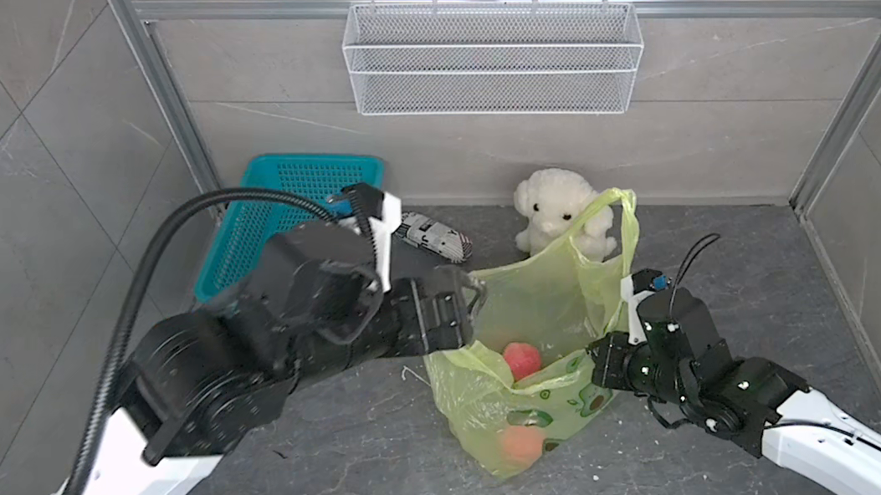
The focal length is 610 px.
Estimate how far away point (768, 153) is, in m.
1.172
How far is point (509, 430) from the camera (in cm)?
79.5
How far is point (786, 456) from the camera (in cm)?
53.7
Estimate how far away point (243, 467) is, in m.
0.898
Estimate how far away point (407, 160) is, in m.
1.202
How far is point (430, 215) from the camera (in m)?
1.195
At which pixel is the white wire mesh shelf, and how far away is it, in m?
(589, 64), 0.900 m
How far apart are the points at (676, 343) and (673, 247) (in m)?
0.590
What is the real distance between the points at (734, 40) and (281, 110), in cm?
78.5
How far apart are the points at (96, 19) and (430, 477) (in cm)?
82.5
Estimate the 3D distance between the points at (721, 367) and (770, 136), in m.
0.688
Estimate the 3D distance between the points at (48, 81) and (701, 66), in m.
0.972
